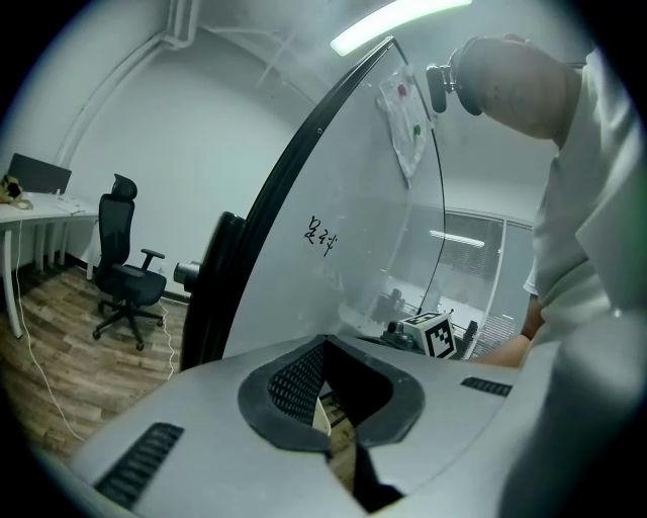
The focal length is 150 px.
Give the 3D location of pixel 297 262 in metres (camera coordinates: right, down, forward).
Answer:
(-0.028, 0.002, 0.160)

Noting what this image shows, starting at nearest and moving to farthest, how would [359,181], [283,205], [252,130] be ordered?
[283,205] < [359,181] < [252,130]

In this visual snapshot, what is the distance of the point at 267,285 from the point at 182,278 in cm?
7.4

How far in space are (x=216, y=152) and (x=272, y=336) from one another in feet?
6.969

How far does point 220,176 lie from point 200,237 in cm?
74.8

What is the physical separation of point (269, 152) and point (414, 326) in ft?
7.631

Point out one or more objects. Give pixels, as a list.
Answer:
- glass whiteboard (343,223)

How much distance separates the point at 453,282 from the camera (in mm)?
1364

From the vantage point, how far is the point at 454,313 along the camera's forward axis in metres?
1.272

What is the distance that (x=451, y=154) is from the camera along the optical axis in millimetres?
1603

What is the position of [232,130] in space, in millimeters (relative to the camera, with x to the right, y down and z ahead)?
(-1101, -1567, 1335)

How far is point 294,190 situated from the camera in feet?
0.439

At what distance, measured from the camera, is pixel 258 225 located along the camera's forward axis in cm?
12.1

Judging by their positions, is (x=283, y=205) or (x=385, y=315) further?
(x=385, y=315)

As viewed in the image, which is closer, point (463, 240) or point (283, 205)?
point (283, 205)

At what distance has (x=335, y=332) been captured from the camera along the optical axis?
25.4 cm

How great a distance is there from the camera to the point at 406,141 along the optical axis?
25.1cm

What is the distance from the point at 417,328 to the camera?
18.1cm
